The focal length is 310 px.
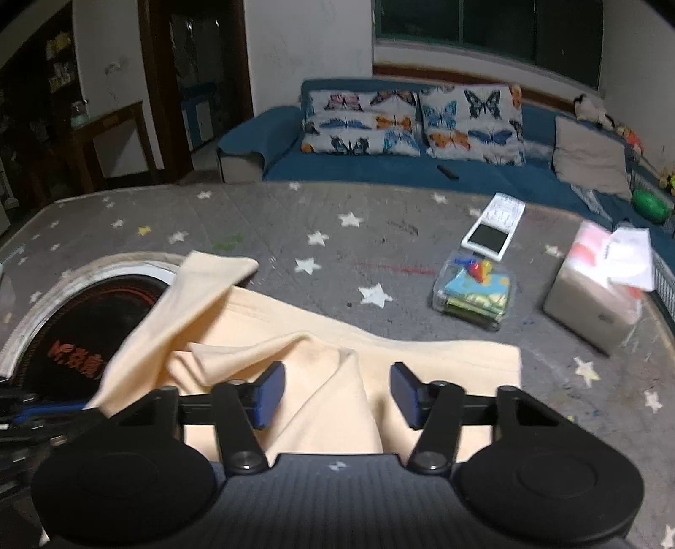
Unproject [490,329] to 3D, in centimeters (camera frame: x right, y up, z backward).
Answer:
(12.2, -3.0, -22.8)

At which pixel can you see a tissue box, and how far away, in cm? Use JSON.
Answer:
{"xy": [599, 296], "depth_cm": 18.7}

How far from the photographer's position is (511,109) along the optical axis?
52.51 inches

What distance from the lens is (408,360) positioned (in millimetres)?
190

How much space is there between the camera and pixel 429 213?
36.0cm

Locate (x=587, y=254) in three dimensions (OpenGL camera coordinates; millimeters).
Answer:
(219, 33, -208)

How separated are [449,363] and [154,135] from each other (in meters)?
2.639

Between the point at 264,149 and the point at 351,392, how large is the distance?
4.055 ft

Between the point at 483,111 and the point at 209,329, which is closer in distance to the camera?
the point at 209,329

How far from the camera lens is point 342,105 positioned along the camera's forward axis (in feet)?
4.886

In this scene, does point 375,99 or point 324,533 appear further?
point 375,99

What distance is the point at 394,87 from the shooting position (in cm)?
147.1

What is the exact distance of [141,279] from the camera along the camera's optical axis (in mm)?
292

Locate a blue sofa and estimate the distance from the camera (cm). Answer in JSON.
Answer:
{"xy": [380, 169], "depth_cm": 128.2}

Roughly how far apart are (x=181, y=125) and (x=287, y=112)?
131.2 centimetres

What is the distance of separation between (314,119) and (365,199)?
138.7cm

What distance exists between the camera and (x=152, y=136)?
193.1 cm

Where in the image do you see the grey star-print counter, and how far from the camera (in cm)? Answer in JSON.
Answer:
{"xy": [274, 220], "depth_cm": 35.7}

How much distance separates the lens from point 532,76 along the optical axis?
5.306 ft

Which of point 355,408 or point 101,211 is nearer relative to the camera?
point 355,408

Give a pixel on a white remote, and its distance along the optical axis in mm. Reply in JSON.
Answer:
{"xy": [494, 230], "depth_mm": 311}
